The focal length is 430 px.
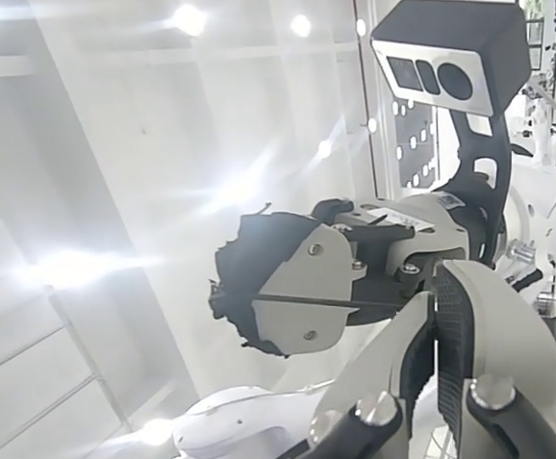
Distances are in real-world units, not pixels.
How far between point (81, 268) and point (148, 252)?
1.759 ft

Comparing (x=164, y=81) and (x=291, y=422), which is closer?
(x=291, y=422)

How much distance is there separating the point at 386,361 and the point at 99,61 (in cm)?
503.6

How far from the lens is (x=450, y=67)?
0.177 meters

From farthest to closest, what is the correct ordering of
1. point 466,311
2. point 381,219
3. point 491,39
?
1. point 381,219
2. point 491,39
3. point 466,311

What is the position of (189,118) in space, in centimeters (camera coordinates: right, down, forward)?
(-79.4, -110.0, 524.5)

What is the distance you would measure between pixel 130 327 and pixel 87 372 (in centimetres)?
53.1

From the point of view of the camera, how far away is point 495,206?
9.10 inches

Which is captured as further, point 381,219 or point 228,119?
point 228,119

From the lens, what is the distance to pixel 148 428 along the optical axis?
4857 mm

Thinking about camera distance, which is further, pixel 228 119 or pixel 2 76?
pixel 228 119

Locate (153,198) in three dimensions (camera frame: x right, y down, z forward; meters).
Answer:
(-1.095, -0.253, 4.966)

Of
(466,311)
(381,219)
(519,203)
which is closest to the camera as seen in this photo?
(466,311)

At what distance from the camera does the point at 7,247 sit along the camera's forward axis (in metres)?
4.336

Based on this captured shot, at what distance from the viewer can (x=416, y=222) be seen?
0.713ft

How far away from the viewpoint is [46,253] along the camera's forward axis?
452.2 centimetres

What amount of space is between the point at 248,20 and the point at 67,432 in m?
4.692

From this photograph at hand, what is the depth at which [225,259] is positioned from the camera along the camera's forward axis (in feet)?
0.598

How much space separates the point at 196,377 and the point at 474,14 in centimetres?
538.6

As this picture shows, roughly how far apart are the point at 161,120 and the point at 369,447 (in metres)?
5.197

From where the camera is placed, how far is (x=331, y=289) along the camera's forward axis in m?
0.183

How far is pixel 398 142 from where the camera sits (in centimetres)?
742.5

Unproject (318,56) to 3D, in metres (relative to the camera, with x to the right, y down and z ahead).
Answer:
(0.652, -2.385, 6.513)
